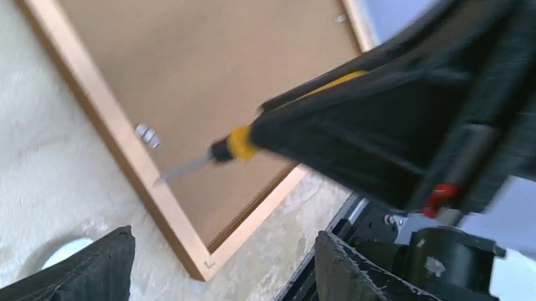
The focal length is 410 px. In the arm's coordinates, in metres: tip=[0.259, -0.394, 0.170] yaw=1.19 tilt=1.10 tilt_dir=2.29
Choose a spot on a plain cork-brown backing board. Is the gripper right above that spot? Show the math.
Plain cork-brown backing board: pixel (199, 19)
Going straight down, the gripper lands at: (69, 221)
Error right in the picture ≈ 0.092 m
Error up in the picture ≈ 0.161 m
Picture right, in the arm's axes = (cos(yaw), sin(yaw)) = (cos(1.19), sin(1.19)) = (0.372, 0.928)
Picture up, in the arm's axes = (-sin(yaw), cos(yaw)) = (-0.928, 0.372)
Move = error right × picture right + error up × picture up = 0.092 × (0.372, 0.928) + 0.161 × (-0.928, 0.372) = (-0.115, 0.145) m
Goal = tip + move = (0.259, -0.394) + (-0.115, 0.145) = (0.144, -0.249) m
Length of the move = √((-0.115)² + 0.145²) = 0.185 m
Lined up (within 0.02 m)? 0.185 ≥ 0.02, so no
